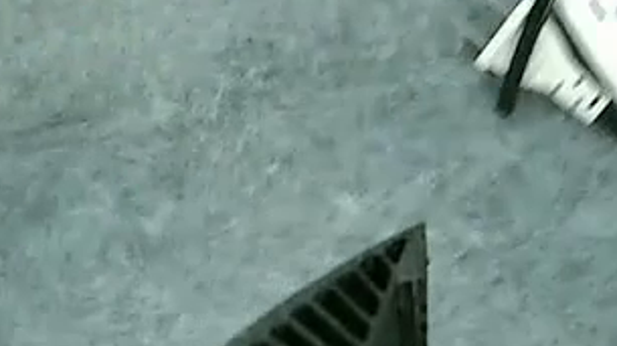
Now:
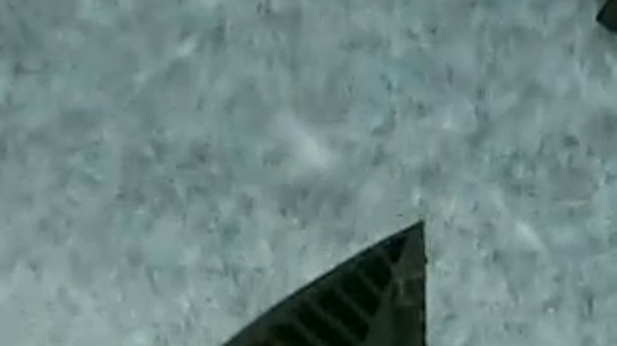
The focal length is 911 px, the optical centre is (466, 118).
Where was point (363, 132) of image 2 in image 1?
[377, 198]
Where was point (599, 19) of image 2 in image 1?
[496, 111]
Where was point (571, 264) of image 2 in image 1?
[505, 255]
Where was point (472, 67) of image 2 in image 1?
[432, 151]
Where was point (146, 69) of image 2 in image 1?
[252, 183]
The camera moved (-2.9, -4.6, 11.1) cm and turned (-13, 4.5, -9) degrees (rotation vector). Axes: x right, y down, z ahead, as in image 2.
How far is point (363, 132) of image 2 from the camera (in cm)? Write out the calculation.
Match in image 1: (377, 198)
Lens distortion: small
Corrected for the turn = (377, 198) rotated by (13, -4.5, 9) degrees = (308, -30)
Parallax in y = -30 - 132 = -162 px
Pixels from centre = -30 - 118 = -148 px
Depth = (focal length × move down - pixels from centre × move ahead) / parallax = (911 × (-4.6) - (-148) × 11.1) / (-162) = (-4190.6 - (-1642.8)) / (-162) = -2547.8 / (-162) = 15.7 cm
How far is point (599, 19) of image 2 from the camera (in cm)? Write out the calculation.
Match in image 1: (496, 111)
Lens distortion: small
Corrected for the turn = (496, 111) rotated by (13, -4.5, 9) degrees = (442, -100)
Parallax in x = 442 - 599 = -157 px
Pixels from centre = 442 - 466 = -24 px
Depth = (focal length × move right - pixels from centre × move ahead) / parallax = (911 × (-2.9) - (-24) × 11.1) / (-157) = (-2641.9 - (-266.4)) / (-157) = -2375.5 / (-157) = 15.1 cm
